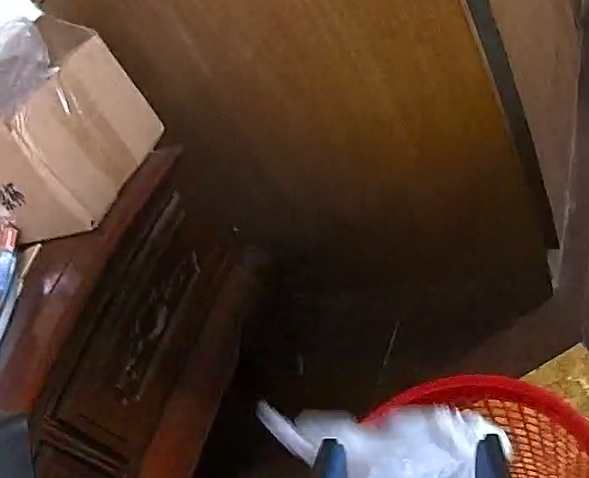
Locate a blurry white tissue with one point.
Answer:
(408,467)

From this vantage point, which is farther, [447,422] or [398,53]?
[398,53]

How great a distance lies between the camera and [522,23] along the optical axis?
55.3 cm

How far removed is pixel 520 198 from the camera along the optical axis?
61.0 centimetres

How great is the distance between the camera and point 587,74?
40.60 inches

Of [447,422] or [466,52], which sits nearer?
[447,422]

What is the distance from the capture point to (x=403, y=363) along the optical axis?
0.789m

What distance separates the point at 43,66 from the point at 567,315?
788 millimetres

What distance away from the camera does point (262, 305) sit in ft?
2.690

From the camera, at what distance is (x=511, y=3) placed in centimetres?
51.6

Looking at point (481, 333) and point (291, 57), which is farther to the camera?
point (481, 333)

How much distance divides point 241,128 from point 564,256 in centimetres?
52.8

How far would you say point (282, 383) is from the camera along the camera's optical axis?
901mm

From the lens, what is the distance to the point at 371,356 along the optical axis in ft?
2.728

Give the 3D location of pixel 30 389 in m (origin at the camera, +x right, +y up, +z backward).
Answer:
(-0.304, -0.152, -0.526)

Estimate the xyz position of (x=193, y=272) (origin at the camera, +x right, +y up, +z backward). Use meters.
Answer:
(-0.139, -0.043, -0.722)

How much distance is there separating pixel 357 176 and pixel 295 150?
0.090 m

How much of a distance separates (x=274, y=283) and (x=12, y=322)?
423mm
